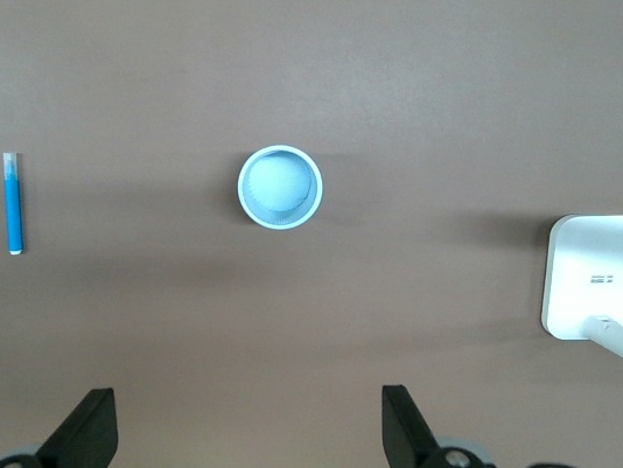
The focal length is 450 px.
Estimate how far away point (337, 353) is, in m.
0.623
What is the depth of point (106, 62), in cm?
54.6
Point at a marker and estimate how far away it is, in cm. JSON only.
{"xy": [11, 158], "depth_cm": 56.7}
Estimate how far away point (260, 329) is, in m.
0.617
